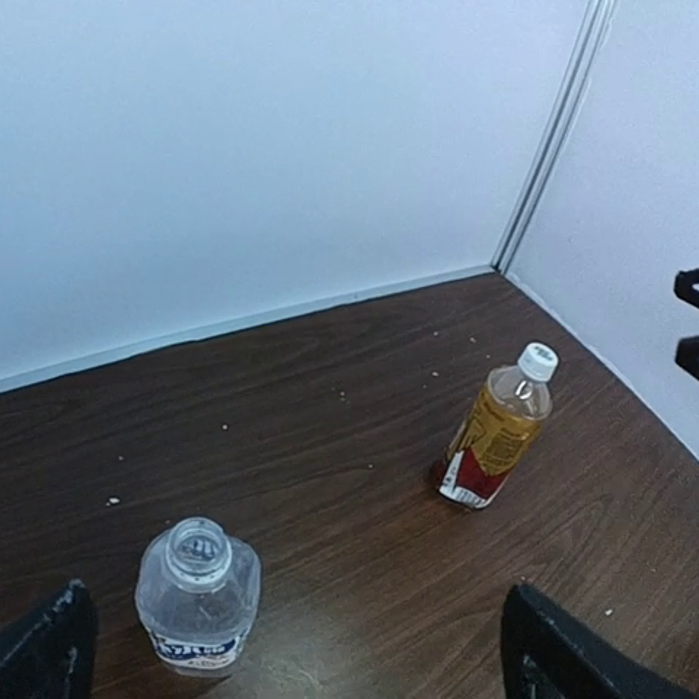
If columns are counted from the image's left edge, is the white cap at (538,363)'s column number minus the bottle at (198,589)'s positive or negative? Positive
If the image were flipped so that left becomes right, which side of the bottle at (198,589) would the white cap at (538,363) be on, right or left? Left
Treating the image as a 2D array with row 0 at the bottom, is the white cap at (538,363) in a lower-numbered row than the bottle at (198,589)? No
Making a collage where they overlap and the real depth order is kept, which of the white cap at (538,363) or the bottle at (198,589) goes in front? The bottle
Dragging both straight at the camera, does the bottle at (198,589) reach it after the white cap at (538,363)? No
